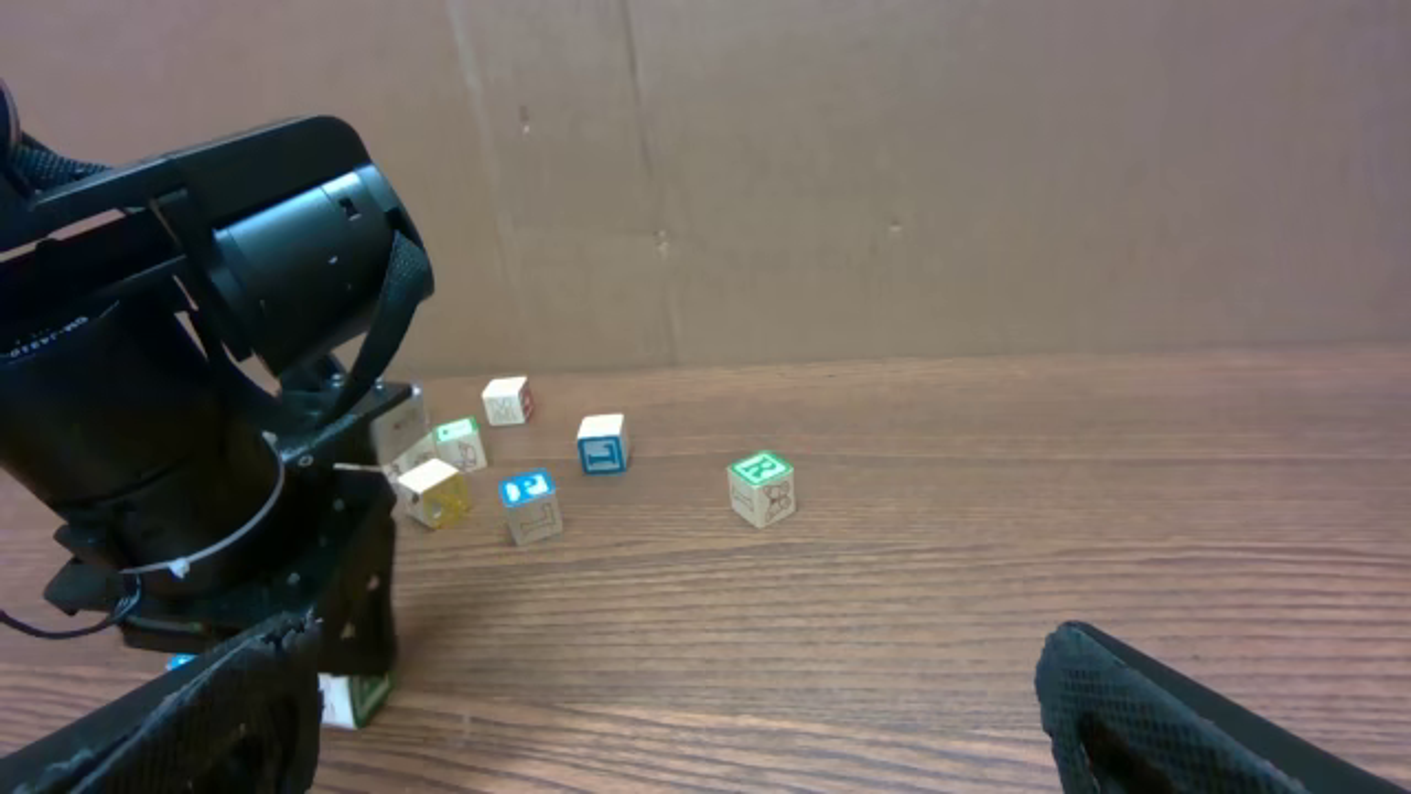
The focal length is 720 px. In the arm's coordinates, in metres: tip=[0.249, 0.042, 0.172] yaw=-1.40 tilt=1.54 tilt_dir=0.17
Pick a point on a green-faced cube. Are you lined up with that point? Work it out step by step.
Green-faced cube: pixel (761, 475)
Where the gripper would land if lowered straight down: below the image
Gap right in the image ~ 0.017 m
Gap up in the image ~ 0.283 m
Image right, in the arm's axes = (cos(yaw), sin(yaw)) = (cos(-1.40), sin(-1.40)) = (0.170, -0.985)
Image up, in the arm's axes = (-sin(yaw), cos(yaw)) = (0.985, 0.170)
Move = gap right * image right + gap up * image up = 0.017 * (0.170, -0.985) + 0.283 * (0.985, 0.170) = (0.282, 0.031) m
New position = tip + move = (0.249, 0.042) + (0.282, 0.031) = (0.531, 0.073) m
Length of the move = sqrt(0.282**2 + 0.031**2) = 0.284 m
Lined up (within 0.02 m)? 0.284 >= 0.02, so no
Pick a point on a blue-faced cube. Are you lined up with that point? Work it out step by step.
Blue-faced cube: pixel (605, 448)
Where the gripper would land if lowered straight down: below the image
Gap right in the image ~ -0.086 m
Gap up in the image ~ 0.353 m
Image right, in the arm's axes = (cos(yaw), sin(yaw)) = (cos(-1.40), sin(-1.40)) = (0.170, -0.985)
Image up, in the arm's axes = (-sin(yaw), cos(yaw)) = (0.985, 0.170)
Move = gap right * image right + gap up * image up = -0.086 * (0.170, -0.985) + 0.353 * (0.985, 0.170) = (0.333, 0.145) m
New position = tip + move = (0.249, 0.042) + (0.333, 0.145) = (0.582, 0.187) m
Length of the move = sqrt(0.333**2 + 0.145**2) = 0.363 m
Lined up (within 0.02 m)? 0.363 >= 0.02, so no
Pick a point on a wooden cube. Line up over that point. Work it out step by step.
Wooden cube: pixel (433, 488)
Where the gripper would land if lowered straight down: below the image
Gap right in the image ~ -0.191 m
Gap up in the image ~ 0.311 m
Image right, in the arm's axes = (cos(yaw), sin(yaw)) = (cos(-1.40), sin(-1.40)) = (0.170, -0.985)
Image up, in the arm's axes = (-sin(yaw), cos(yaw)) = (0.985, 0.170)
Move = gap right * image right + gap up * image up = -0.191 * (0.170, -0.985) + 0.311 * (0.985, 0.170) = (0.274, 0.241) m
New position = tip + move = (0.249, 0.042) + (0.274, 0.241) = (0.523, 0.283) m
Length of the move = sqrt(0.274**2 + 0.241**2) = 0.365 m
Lined up before the move (within 0.02 m)? 0.365 >= 0.02, so no
